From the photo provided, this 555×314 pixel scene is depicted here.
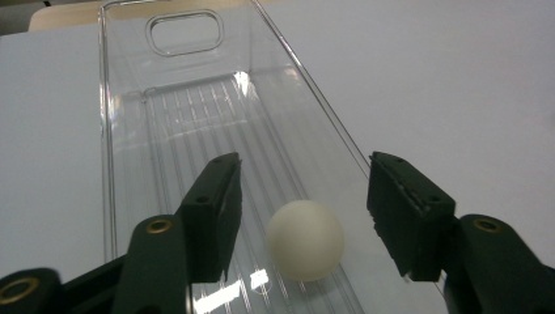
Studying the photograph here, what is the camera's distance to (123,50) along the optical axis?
20.7 centimetres

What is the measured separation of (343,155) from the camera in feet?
0.695

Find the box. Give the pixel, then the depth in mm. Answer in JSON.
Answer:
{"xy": [198, 110], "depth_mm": 230}

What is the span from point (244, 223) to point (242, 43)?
0.146 m

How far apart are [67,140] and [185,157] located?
0.092 meters

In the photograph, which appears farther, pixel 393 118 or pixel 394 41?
pixel 394 41

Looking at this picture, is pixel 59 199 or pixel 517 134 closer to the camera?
pixel 59 199

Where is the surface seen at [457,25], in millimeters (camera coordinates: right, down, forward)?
(210, -154, 329)

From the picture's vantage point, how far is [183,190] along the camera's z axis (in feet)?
0.620

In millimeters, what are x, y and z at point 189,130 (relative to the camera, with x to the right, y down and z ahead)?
(-68, -21, 219)

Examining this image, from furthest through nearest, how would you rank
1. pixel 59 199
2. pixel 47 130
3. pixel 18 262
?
1. pixel 47 130
2. pixel 59 199
3. pixel 18 262

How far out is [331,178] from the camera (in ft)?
0.653

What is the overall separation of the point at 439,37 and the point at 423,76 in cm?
7.9

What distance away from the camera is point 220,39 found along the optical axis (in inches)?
8.93

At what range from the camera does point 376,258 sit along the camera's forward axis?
168 mm

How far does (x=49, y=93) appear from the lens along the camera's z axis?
237mm

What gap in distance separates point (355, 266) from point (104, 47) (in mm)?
188

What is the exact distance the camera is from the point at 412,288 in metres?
0.159
